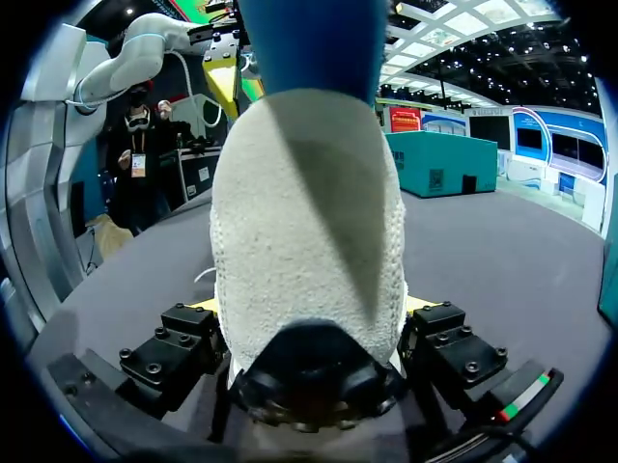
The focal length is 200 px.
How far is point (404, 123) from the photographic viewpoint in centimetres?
645.5

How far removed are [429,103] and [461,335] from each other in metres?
8.537

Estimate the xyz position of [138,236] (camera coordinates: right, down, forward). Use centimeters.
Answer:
(-37.0, 3.2, 31.6)

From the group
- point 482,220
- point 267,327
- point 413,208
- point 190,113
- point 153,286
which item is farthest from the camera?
point 190,113

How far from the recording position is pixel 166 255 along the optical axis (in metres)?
0.236

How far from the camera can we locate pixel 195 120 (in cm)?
384.7

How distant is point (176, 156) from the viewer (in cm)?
161.9

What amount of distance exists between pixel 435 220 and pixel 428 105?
8.115 meters

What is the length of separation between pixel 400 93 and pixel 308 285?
811.4 cm

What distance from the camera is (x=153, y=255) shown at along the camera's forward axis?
0.235m

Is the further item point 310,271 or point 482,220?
point 482,220

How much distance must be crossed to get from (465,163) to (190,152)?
230.3 centimetres

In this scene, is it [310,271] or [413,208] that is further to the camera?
[413,208]

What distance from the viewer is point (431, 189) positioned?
0.377m

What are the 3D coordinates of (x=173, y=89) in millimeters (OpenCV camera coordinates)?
(-3761, -3565, 3657)

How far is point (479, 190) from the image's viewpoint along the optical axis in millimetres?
396

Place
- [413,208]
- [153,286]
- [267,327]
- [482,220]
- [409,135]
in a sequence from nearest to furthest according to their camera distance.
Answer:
[267,327]
[153,286]
[482,220]
[413,208]
[409,135]

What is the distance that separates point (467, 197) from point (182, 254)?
558 millimetres

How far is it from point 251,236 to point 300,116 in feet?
0.122

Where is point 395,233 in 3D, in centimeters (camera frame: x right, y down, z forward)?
(2.4, 0.4, 5.6)

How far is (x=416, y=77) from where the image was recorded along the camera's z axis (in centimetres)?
538.5

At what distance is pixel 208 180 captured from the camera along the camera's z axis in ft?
7.415
